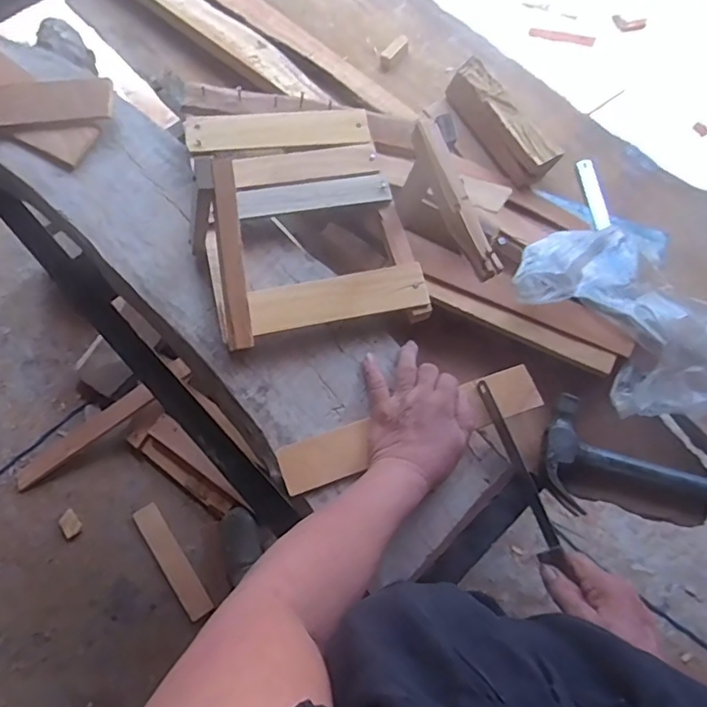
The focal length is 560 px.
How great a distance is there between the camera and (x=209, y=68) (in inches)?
30.37

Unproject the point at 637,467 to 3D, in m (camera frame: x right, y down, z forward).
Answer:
(0.299, 0.120, 0.585)

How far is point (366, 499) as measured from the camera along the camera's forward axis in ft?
1.391

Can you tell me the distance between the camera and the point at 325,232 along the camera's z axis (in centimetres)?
64.4

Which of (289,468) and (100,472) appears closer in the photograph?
(289,468)

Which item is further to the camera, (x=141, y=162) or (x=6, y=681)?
(x=6, y=681)

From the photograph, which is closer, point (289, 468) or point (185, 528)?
point (289, 468)

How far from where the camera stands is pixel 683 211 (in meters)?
0.705

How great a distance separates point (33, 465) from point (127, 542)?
28.4cm

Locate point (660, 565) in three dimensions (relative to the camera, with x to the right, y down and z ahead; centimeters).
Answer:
(69.5, 48.1, 126.0)

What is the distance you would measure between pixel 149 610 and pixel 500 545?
0.774 meters

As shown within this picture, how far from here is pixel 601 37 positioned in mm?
1968

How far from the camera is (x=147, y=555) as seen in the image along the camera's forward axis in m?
1.203

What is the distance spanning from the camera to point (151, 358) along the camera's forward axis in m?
0.641

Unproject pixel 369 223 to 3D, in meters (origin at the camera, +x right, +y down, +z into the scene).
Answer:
(0.018, -0.145, 0.621)

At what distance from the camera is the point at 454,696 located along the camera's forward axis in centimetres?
21.0

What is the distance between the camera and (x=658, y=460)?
61.0 centimetres

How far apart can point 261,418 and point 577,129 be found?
0.577 m

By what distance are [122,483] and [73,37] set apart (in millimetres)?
887

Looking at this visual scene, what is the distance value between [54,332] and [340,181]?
106.3cm

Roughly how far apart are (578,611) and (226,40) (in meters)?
0.781

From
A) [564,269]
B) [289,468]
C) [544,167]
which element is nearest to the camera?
[289,468]

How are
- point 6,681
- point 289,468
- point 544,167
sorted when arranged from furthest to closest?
point 6,681 → point 544,167 → point 289,468
